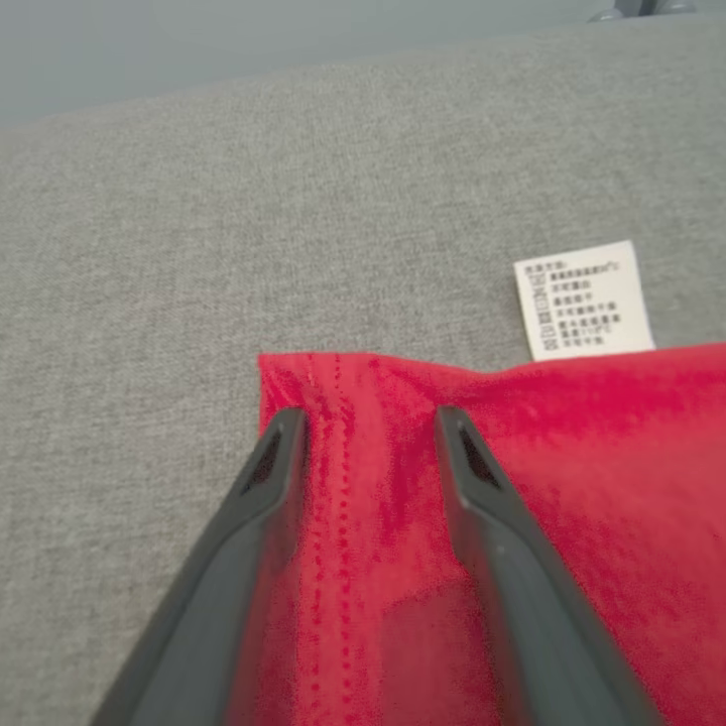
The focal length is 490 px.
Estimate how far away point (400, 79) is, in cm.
18.6
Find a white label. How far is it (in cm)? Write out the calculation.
Pixel: (578, 285)
Edges: (523, 317), (642, 294)
Apparent span = sqrt((642 - 523)^2 + (317 - 294)^2) = 121 px
Real span: about 2.7 cm
Distance = focal length * real span / apparent span = 490 * 2.7 / 121 = 10.9 cm
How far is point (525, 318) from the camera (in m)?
0.114
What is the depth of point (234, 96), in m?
0.191
